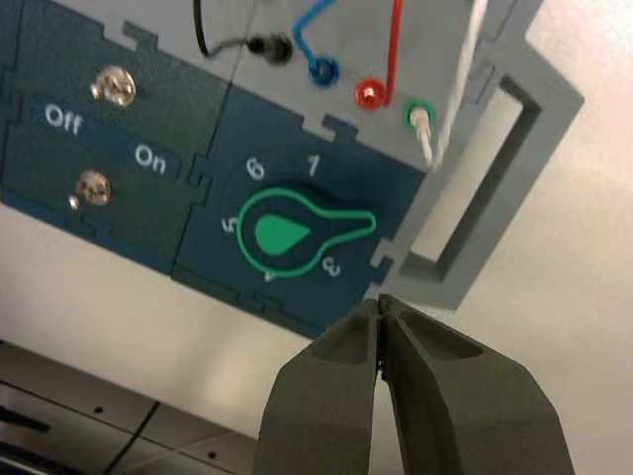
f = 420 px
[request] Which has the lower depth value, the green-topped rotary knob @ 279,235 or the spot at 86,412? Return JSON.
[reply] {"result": "green-topped rotary knob @ 279,235"}
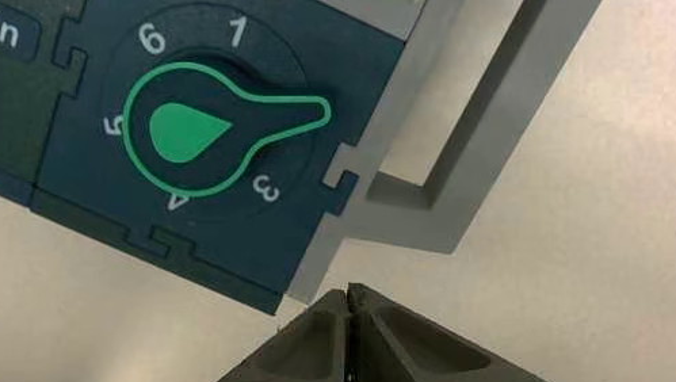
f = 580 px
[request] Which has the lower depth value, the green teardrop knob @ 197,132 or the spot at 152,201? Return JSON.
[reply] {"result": "green teardrop knob @ 197,132"}
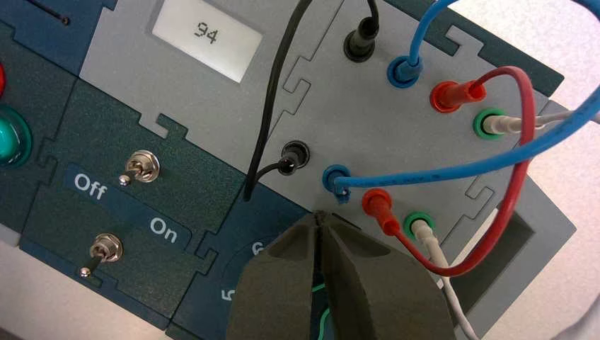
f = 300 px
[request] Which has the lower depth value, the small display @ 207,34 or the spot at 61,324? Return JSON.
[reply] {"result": "small display @ 207,34"}
